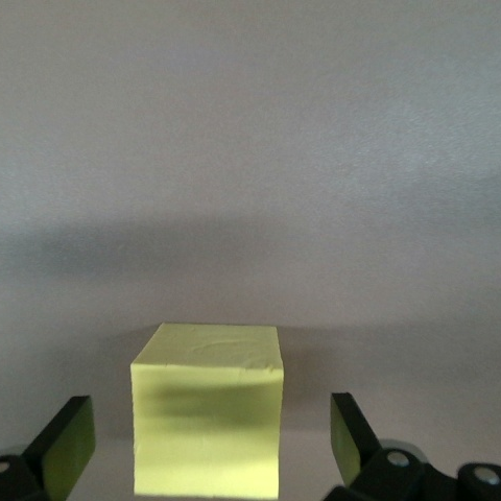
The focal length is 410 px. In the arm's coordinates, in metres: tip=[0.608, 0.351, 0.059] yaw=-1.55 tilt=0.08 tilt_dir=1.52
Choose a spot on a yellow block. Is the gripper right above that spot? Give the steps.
Yellow block: pixel (208, 381)
Where the gripper would land: (213, 398)
Error right in the picture ≈ -0.002 m
Error up in the picture ≈ 0.007 m
Picture right, in the arm's axes = (cos(yaw), sin(yaw)) = (cos(-1.55), sin(-1.55)) = (0.021, -1.000)
Picture up, in the arm's axes = (-sin(yaw), cos(yaw)) = (1.000, 0.021)
Move = error right × picture right + error up × picture up = -0.002 × (0.021, -1.000) + 0.007 × (1.000, 0.021) = (0.007, 0.002) m
Goal = tip + move = (0.608, 0.351) + (0.007, 0.002) = (0.615, 0.353) m
Length of the move = √(0.007² + 0.002²) = 0.007 m
Lined up (within 0.02 m)? 0.007 < 0.02, so yes
